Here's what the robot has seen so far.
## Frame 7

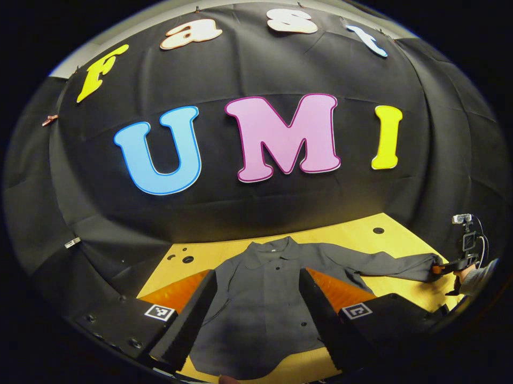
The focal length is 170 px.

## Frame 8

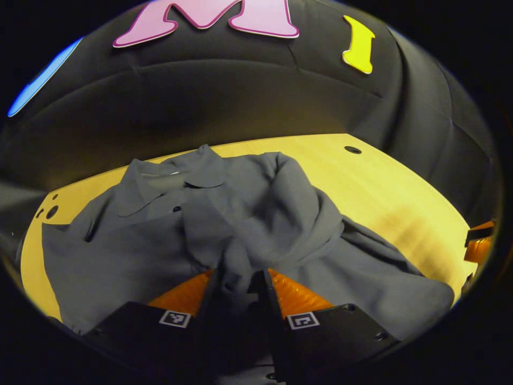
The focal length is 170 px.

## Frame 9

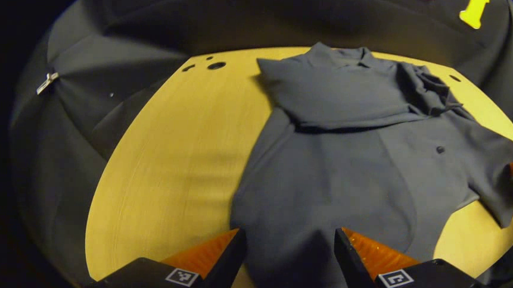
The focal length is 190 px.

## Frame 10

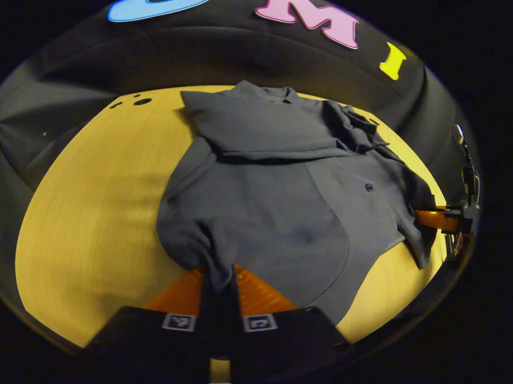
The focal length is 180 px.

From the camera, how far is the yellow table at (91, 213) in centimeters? I'd say 13.4 centimeters.
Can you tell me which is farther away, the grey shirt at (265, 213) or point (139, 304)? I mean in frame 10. The grey shirt at (265, 213) is more distant.
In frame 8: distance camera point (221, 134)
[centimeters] Looks like 37.8 centimeters.
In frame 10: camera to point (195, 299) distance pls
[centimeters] The depth is 8.0 centimeters.
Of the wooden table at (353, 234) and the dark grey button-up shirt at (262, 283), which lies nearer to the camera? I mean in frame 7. The dark grey button-up shirt is nearer.
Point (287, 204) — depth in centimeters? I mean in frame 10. Its depth is about 19.3 centimeters.
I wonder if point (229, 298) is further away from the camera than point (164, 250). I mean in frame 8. No
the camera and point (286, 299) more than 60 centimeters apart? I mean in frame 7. No
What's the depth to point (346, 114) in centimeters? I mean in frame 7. Somewhere near 46.4 centimeters.
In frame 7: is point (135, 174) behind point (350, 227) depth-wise No
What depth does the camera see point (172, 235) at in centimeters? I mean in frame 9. Estimated at 17.8 centimeters.
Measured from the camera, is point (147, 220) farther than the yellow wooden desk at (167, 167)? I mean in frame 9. No
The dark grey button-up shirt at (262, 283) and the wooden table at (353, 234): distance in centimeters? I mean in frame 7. 43.5 centimeters or so.
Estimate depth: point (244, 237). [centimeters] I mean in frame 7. 73.4 centimeters from the camera.
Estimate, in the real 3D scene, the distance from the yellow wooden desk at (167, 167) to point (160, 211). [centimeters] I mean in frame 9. About 7.3 centimeters.
